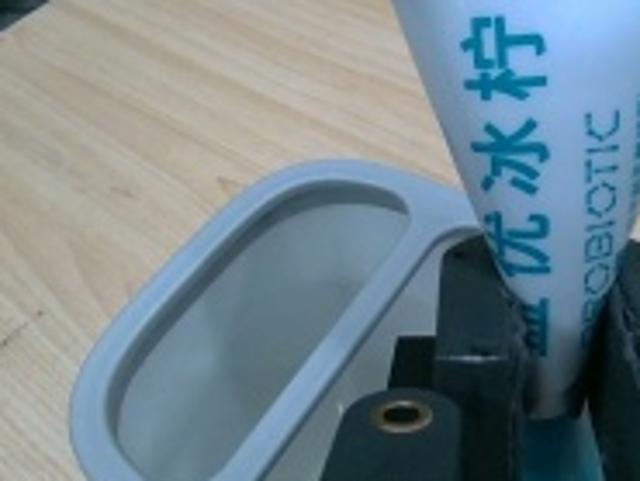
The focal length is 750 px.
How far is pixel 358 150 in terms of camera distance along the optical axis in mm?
313

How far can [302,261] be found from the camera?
0.539 ft

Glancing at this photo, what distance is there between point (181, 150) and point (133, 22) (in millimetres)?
98

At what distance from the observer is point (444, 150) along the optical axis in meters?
0.305

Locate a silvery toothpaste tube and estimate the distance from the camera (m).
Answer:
(565,57), 0.064 m

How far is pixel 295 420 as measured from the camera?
0.124 meters

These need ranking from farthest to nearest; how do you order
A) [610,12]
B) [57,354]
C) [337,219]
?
1. [57,354]
2. [337,219]
3. [610,12]

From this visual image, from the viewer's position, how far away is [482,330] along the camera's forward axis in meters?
0.079

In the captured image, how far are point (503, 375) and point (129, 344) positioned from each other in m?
0.082

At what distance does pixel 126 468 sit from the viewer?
12.3 centimetres

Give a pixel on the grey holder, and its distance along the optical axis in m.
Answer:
(250, 302), 0.162 m

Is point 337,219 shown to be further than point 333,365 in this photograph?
Yes

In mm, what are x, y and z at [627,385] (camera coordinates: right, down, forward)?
(33, 16, 77)

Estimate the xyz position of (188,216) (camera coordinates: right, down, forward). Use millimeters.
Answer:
(-49, -9, 307)

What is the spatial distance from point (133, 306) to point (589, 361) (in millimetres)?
84

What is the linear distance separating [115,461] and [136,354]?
0.021m

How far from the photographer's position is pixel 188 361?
0.153 meters

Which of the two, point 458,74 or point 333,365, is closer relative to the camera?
point 458,74

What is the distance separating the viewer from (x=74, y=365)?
0.275 meters
